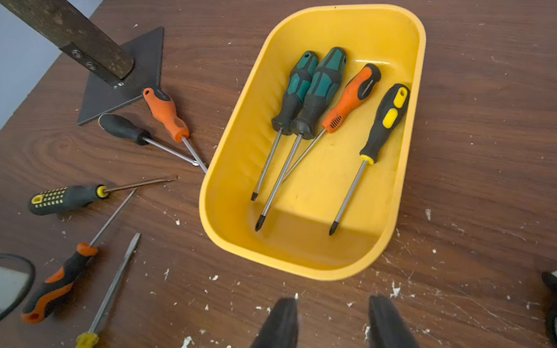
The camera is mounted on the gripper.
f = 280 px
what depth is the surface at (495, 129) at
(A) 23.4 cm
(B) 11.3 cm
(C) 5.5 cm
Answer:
(A) 23.4 cm
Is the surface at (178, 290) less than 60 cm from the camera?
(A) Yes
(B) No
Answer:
(A) Yes
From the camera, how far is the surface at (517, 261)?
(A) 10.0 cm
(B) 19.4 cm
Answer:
(B) 19.4 cm
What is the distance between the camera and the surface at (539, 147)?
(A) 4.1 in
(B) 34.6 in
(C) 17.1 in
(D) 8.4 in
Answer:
(D) 8.4 in
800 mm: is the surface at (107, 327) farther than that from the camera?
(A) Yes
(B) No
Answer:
(B) No
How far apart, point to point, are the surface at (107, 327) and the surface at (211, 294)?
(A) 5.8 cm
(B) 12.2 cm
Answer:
(B) 12.2 cm
